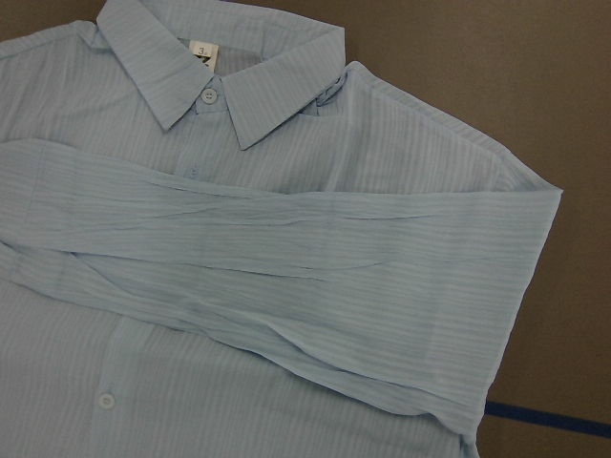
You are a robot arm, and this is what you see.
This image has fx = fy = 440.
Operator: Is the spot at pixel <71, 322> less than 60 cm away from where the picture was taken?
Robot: yes
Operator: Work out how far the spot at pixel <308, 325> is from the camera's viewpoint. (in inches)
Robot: around 13.1 in
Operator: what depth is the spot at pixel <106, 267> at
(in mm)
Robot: around 353 mm
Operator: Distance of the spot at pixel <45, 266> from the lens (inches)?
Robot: around 14.0 in
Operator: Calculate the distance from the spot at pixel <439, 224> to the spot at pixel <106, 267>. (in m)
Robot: around 0.265 m
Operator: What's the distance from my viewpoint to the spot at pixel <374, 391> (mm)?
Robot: around 320 mm
